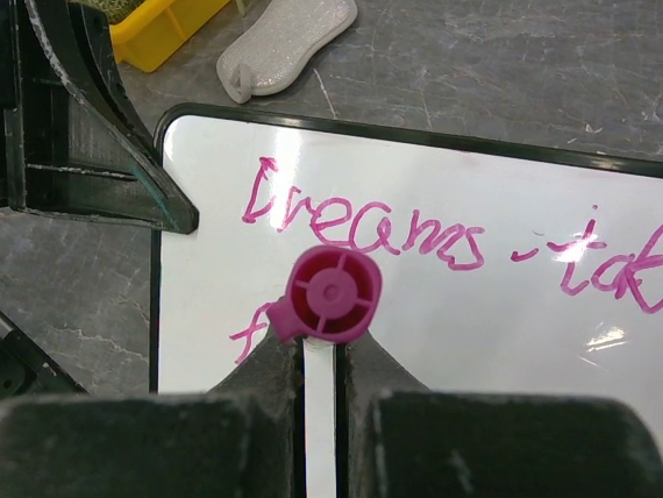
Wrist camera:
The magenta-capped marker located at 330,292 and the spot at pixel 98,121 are 181 mm apart.
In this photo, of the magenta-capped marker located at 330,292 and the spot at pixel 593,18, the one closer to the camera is the magenta-capped marker located at 330,292.
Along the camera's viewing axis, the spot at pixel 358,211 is 197 mm out.
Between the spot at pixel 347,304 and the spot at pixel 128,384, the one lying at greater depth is the spot at pixel 128,384.
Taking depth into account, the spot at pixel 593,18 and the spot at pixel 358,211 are 355 mm apart.
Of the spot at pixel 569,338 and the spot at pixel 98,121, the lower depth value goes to the spot at pixel 569,338.
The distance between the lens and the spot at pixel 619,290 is 172 mm.
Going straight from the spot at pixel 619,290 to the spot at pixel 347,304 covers 142 mm.
